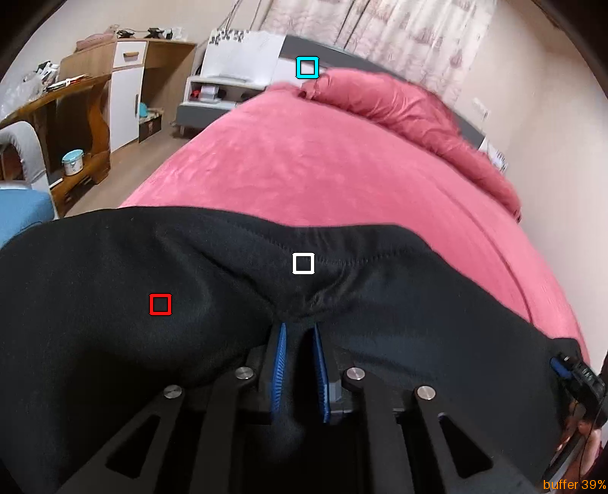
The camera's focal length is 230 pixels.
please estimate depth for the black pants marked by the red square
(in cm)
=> 8.9
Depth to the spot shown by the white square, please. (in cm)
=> 13.3
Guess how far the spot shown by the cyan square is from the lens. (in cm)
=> 117.5
